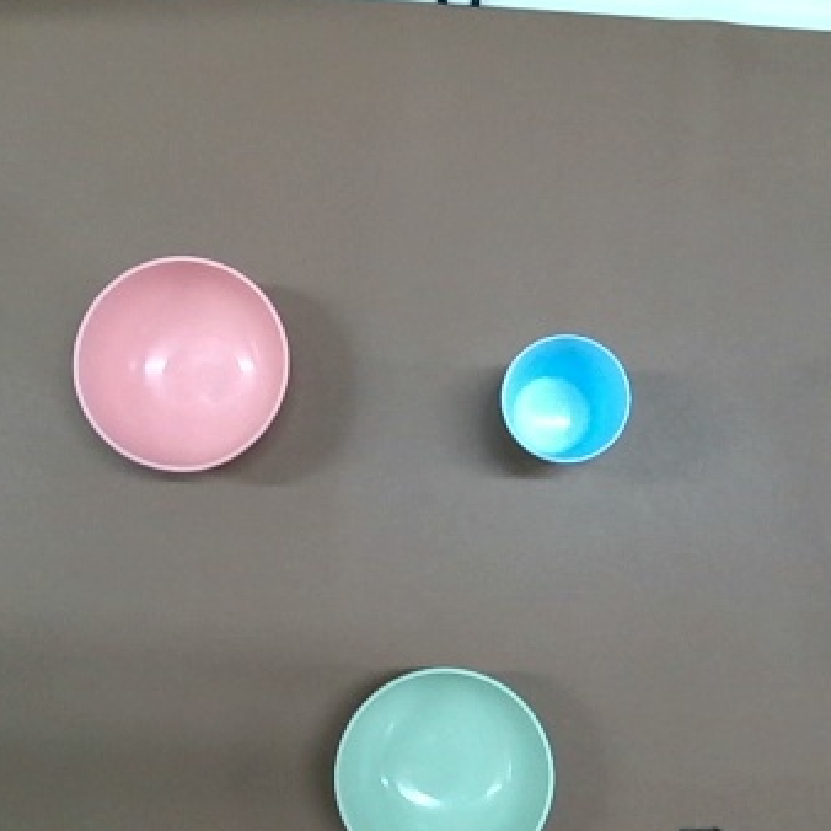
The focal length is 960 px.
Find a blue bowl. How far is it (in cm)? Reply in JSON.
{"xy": [564, 389], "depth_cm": 62.8}
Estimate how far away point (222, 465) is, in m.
0.638
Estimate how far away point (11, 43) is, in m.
0.649
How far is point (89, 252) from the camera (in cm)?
64.3
